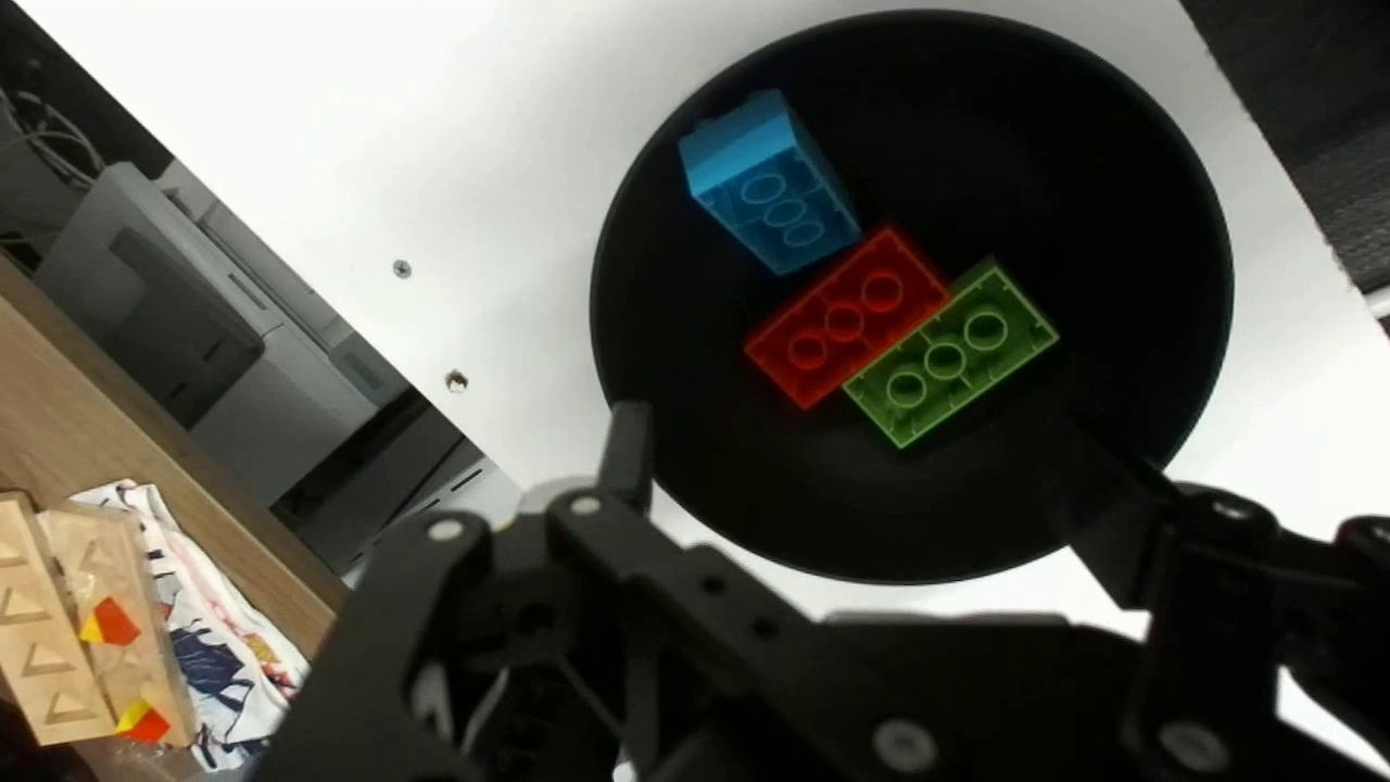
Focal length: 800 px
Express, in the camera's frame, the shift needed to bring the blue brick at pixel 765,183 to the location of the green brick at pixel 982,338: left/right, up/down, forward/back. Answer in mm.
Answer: 73 right; 42 down; 31 forward
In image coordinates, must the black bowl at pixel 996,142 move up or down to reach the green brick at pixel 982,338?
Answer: down
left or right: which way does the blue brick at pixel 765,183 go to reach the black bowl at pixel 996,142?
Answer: right
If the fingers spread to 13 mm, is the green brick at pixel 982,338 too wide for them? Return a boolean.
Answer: True
